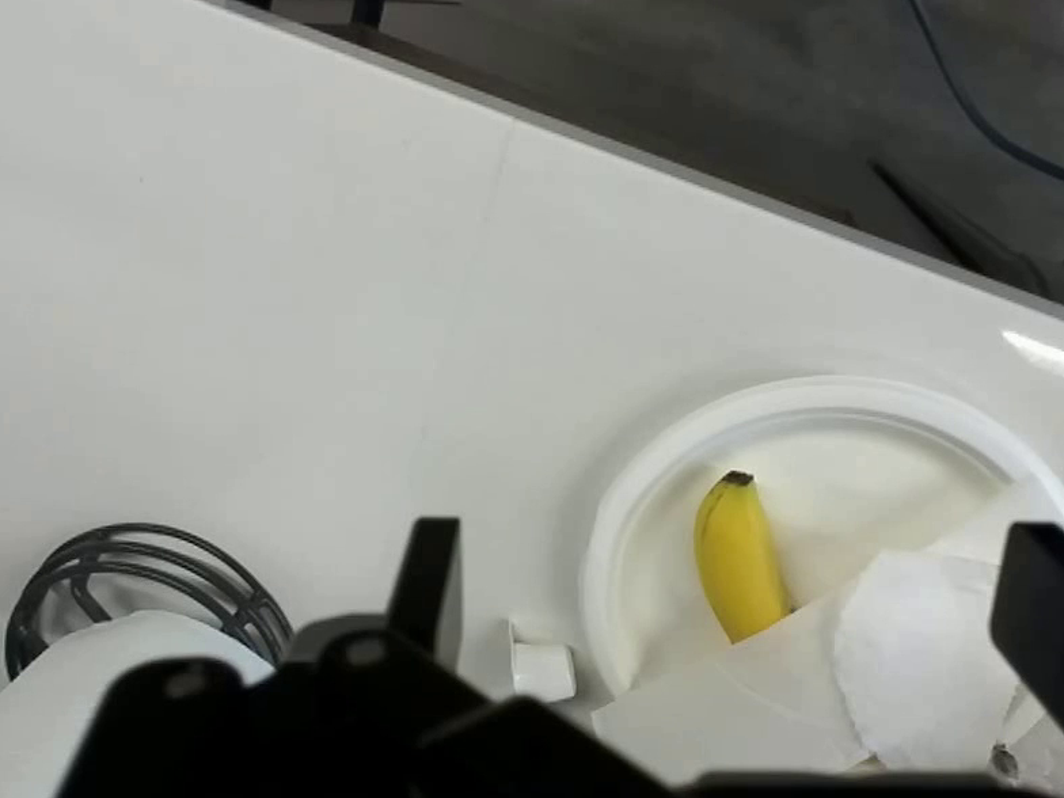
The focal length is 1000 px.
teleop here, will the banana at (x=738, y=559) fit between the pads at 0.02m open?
no

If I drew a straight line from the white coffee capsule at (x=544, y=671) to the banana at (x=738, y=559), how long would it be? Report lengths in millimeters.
116mm

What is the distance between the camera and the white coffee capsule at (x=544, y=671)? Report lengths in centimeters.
50cm

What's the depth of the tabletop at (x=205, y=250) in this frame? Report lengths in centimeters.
47cm

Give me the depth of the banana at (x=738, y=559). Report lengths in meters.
0.45m

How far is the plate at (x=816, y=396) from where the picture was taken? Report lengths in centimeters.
42cm

